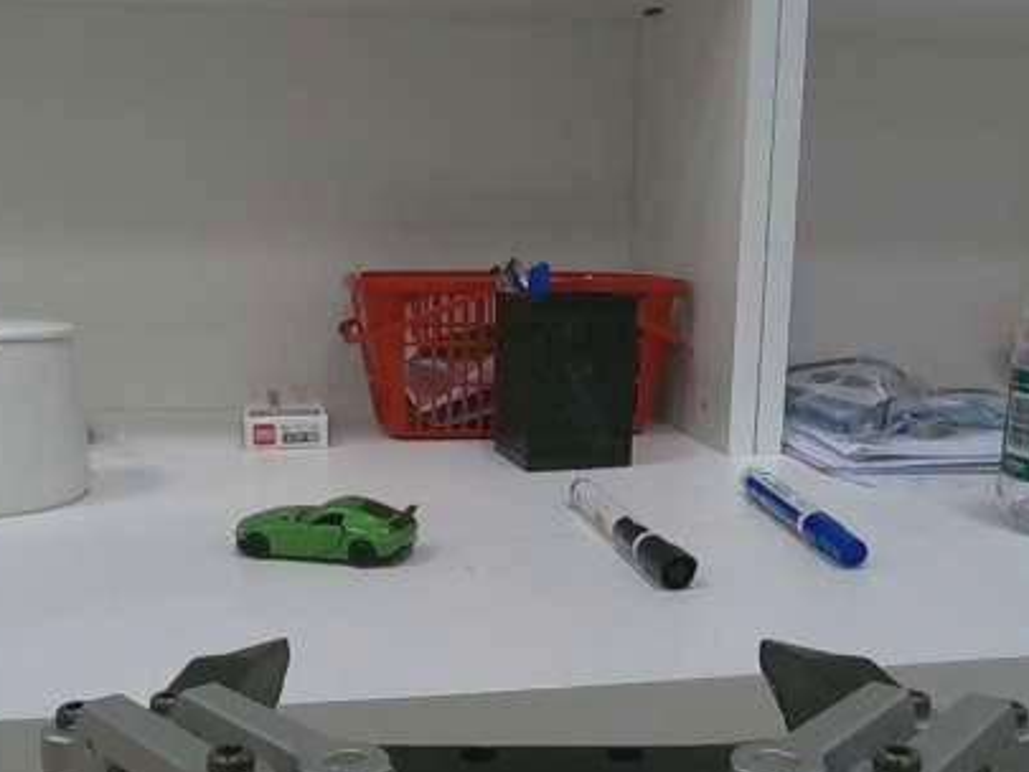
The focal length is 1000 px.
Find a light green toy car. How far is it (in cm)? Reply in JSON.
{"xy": [326, 537], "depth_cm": 43.7}
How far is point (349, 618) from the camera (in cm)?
37.7
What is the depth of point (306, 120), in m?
0.824
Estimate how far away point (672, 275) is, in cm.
78.0
